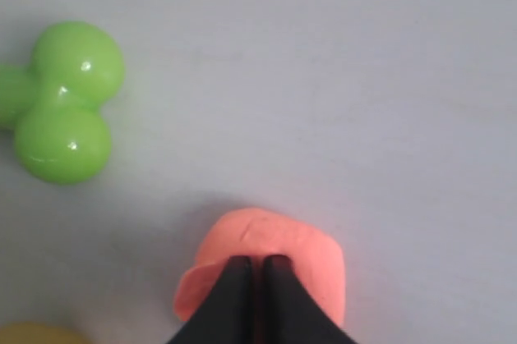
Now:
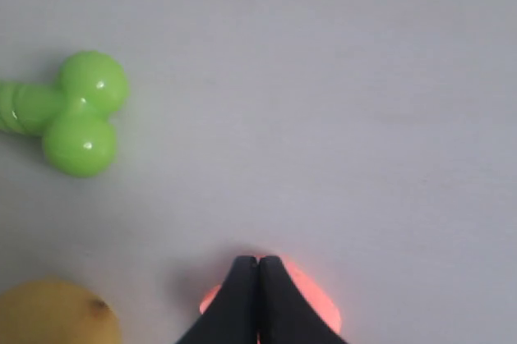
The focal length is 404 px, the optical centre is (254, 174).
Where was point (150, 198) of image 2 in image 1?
[153, 209]
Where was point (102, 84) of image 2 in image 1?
[88, 66]
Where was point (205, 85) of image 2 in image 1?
[222, 65]
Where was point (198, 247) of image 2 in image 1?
hidden
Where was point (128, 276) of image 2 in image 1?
[127, 305]
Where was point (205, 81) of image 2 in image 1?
[222, 60]
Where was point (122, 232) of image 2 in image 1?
[119, 251]
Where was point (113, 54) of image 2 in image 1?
[106, 24]
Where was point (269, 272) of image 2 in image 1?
on the gripper
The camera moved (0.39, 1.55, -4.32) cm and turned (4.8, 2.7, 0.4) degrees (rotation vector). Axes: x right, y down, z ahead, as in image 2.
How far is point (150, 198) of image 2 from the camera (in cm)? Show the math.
Match in image 1: (153, 209)
Lens distortion: small
Without the rotation = (153, 209) rotated by (-4.8, -2.7, -0.4) degrees = (132, 245)
Shift in y = 245 - 198 = 47 px
Pixels from centre = 245 - 174 = 71 px
Depth = (focal length * move down - pixels from centre * move ahead) / shift = (404 * 1.55 - 71 * (-4.32)) / 47 = (626.2 - (-306.72)) / 47 = 932.92 / 47 = 19.8 cm
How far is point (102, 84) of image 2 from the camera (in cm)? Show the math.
Match in image 1: (88, 66)
Lens distortion: small
Without the rotation = (88, 66) rotated by (-4.8, -2.7, -0.4) degrees = (68, 101)
Shift in x = 68 - 102 = -34 px
Pixels from centre = 68 - 254 = -186 px
Depth = (focal length * move right - pixels from centre * move ahead) / shift = (404 * 0.39 - (-186) * (-4.32)) / (-34) = (157.56 - 803.52) / (-34) = -645.96 / (-34) = 19.0 cm
